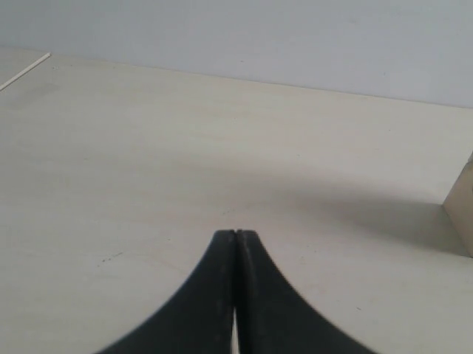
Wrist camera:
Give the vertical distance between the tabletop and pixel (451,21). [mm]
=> 145 mm
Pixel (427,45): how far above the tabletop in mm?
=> 103 mm
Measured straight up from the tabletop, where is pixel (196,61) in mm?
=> 22 mm
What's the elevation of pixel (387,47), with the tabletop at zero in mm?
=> 92 mm
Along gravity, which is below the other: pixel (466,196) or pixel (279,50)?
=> pixel (466,196)
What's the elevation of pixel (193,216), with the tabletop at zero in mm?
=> 0 mm
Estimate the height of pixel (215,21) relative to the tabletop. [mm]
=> 97 mm
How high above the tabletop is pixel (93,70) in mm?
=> 0 mm
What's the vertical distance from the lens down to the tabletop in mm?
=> 261 mm
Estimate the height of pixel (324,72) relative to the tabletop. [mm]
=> 33 mm
